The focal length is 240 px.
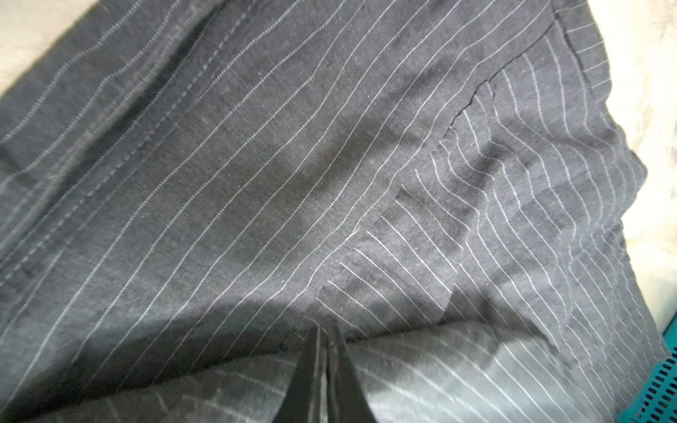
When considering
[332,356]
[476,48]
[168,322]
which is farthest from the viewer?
[476,48]

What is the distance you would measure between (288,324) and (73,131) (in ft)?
0.404

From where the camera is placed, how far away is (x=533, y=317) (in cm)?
18.7

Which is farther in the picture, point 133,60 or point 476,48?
point 476,48

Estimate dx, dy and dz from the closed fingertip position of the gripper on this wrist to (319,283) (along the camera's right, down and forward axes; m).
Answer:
(-0.003, -0.008, 0.043)

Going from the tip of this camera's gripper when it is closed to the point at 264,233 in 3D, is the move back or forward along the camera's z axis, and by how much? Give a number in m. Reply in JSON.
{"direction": "forward", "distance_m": 0.026}

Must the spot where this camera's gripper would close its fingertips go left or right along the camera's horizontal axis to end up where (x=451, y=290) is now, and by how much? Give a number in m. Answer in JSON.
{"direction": "right", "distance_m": 0.084}

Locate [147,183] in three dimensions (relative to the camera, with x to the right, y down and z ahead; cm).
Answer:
(-7.6, -0.8, 10.0)

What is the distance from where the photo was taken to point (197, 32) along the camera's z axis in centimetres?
9.7

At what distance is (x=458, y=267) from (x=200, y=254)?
15.5cm

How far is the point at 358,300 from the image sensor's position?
0.473ft

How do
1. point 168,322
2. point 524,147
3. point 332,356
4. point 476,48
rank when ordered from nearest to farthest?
1. point 332,356
2. point 168,322
3. point 476,48
4. point 524,147

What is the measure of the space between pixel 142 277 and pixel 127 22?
3.76 inches

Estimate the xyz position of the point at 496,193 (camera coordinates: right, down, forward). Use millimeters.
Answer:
(120, -7, 165)

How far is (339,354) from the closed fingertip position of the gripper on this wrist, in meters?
0.020

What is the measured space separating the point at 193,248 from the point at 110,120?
0.057 m

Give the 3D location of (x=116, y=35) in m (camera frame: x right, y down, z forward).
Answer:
(-0.078, -0.059, 0.088)

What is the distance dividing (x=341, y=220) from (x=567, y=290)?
0.216 meters

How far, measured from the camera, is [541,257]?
0.184 m

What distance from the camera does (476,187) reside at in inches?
6.20

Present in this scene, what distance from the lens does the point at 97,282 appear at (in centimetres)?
9.9

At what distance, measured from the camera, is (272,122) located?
0.372 feet

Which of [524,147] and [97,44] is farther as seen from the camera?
[524,147]

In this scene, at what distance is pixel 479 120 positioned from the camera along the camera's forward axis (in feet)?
0.506

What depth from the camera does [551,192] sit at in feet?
0.610

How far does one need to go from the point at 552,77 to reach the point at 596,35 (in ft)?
0.177

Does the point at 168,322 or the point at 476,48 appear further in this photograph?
the point at 476,48
